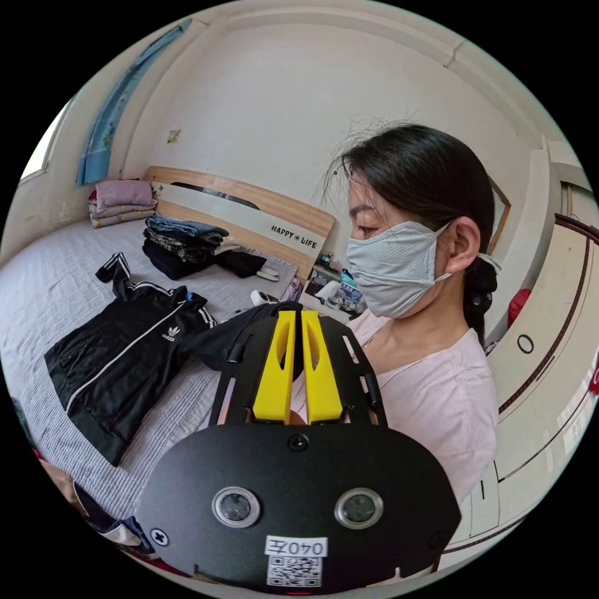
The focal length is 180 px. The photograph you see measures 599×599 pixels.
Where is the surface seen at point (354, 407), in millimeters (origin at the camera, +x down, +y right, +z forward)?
(42, 21, 62)

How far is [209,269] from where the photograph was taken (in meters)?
1.046

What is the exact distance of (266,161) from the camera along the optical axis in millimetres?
1169

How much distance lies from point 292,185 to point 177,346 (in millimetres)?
1374

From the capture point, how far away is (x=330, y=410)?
0.062m

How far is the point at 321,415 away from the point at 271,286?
1.174 meters

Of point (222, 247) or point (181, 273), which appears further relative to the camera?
point (222, 247)

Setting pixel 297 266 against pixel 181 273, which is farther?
pixel 297 266

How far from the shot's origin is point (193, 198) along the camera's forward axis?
1.315 m

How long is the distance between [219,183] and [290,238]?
2.848 ft

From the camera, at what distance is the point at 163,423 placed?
32.3cm

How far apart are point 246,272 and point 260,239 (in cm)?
42.4

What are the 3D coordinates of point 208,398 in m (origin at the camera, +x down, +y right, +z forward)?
(0.295, -0.298, 0.461)

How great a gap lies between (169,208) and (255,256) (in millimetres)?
1219

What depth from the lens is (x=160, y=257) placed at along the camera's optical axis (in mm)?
793

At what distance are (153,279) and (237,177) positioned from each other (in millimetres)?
1120

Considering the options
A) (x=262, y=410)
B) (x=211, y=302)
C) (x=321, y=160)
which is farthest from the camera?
(x=321, y=160)

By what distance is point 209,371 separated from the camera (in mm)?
534

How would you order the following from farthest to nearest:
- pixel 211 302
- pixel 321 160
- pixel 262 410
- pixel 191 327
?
pixel 321 160
pixel 211 302
pixel 191 327
pixel 262 410

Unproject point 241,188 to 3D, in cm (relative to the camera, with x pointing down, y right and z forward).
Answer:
(-100.4, -53.1, 127.2)

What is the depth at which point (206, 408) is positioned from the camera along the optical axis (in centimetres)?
43.2

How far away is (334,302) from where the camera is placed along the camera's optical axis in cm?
122.9

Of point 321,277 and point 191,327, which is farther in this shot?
point 321,277
